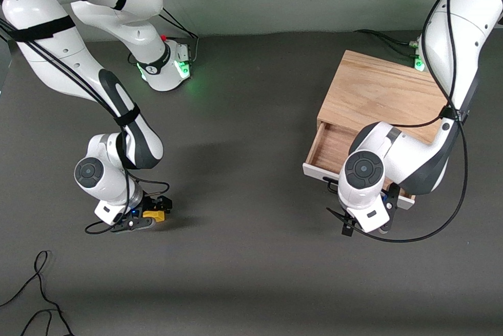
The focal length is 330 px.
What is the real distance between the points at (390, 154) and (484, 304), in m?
0.631
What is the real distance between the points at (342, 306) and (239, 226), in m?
0.399
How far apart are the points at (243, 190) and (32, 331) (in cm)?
74.3
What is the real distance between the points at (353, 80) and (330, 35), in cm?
42.8
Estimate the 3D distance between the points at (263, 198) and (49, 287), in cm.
70.9
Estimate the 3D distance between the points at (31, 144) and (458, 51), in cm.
139.9
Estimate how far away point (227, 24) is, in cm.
131.5
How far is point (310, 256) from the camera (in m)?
1.033
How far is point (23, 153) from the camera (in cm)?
120.4
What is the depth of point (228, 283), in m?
1.015
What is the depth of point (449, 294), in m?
0.973
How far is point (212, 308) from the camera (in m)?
0.990
